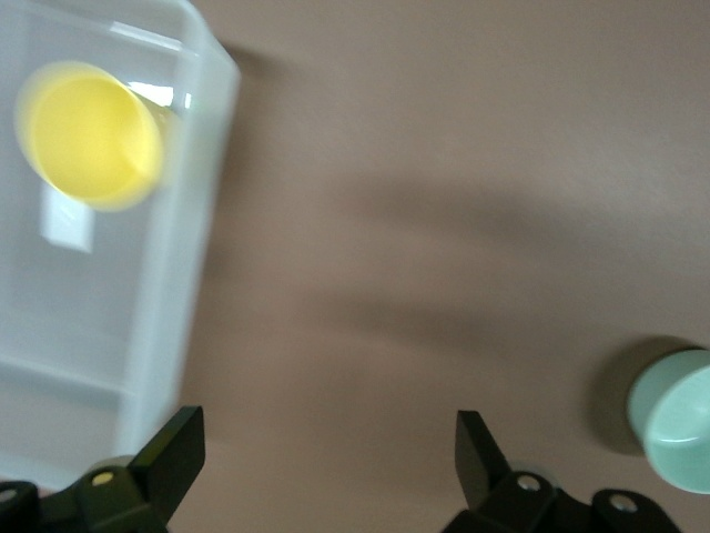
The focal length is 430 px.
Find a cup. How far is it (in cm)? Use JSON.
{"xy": [683, 415], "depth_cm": 38.1}
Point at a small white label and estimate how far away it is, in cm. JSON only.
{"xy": [64, 217], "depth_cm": 34.6}
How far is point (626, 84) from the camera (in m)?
0.31
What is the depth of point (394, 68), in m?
0.31
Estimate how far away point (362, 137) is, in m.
0.33
